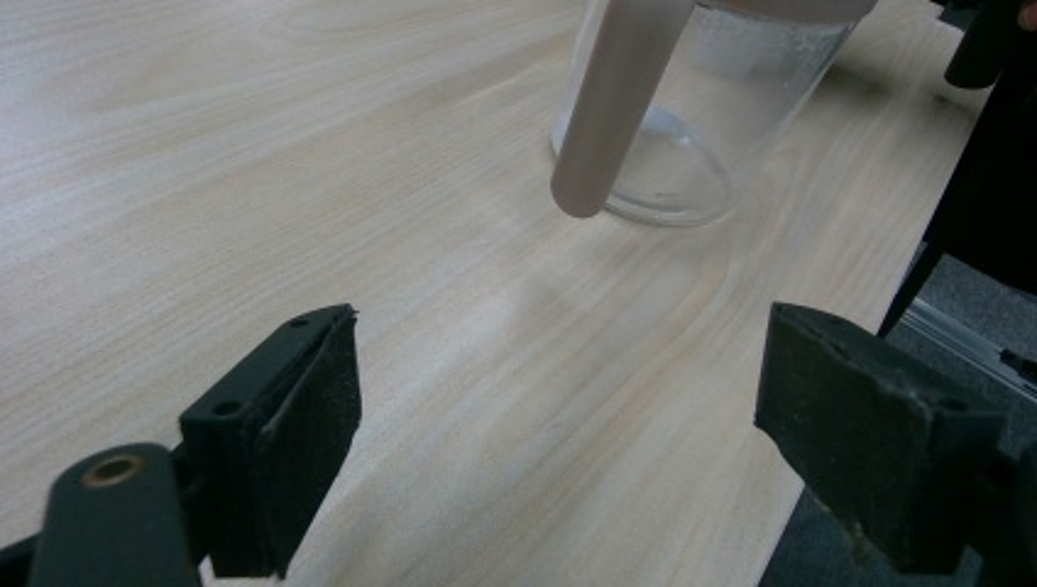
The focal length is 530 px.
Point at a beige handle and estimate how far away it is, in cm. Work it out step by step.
Pixel: (610, 108)
Edge pixels: (583, 85), (643, 112)
Span in the image = sqrt((643 - 583)^2 + (112 - 85)^2) = 66 px
Actual span: about 1.6 cm
Distance from the camera = focal length * actual span / span in the image = 530 * 1.6 / 66 = 12.8 cm
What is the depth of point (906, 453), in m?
0.063
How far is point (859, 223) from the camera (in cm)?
21.8
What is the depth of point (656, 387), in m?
0.151
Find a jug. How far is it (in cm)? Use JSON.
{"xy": [695, 74], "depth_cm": 14.7}
